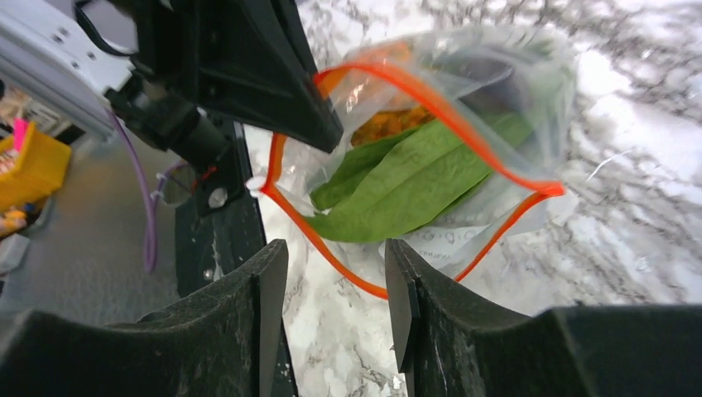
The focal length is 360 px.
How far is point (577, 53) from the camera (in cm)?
33.8
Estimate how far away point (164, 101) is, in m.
0.40
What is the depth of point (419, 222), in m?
0.28
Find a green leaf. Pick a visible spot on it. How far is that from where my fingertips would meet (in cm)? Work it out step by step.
Where the fingertips would meet: at (337, 245), depth ≈ 14.9 cm
Green leaf: at (430, 169), depth ≈ 28.2 cm
Ahead = object depth - fingertip depth = 28.2 - 14.9 = 13.3 cm
Right of the fingertips ≈ 6.7 cm
Down from the fingertips ≈ -4.3 cm
Distance = √(ahead² + right² + down²) = √(13.3² + 6.7² + (-4.3)²) = 15.5 cm
